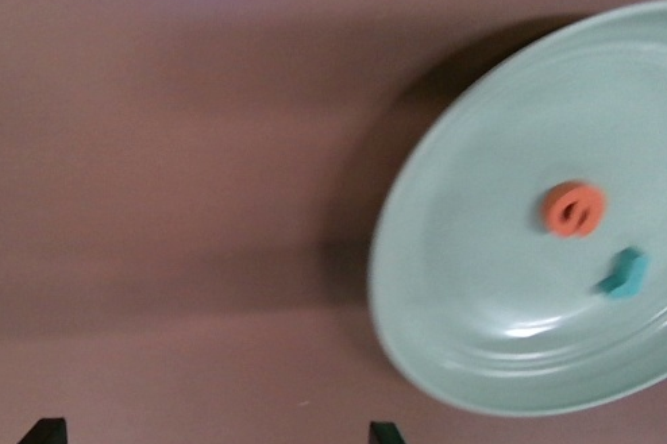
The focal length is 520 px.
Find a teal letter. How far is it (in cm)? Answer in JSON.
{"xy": [625, 271], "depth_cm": 25.3}
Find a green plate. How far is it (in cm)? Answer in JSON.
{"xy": [457, 309], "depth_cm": 26.0}
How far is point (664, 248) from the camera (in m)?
0.25
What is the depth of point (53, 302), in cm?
25.4
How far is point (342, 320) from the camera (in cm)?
26.8
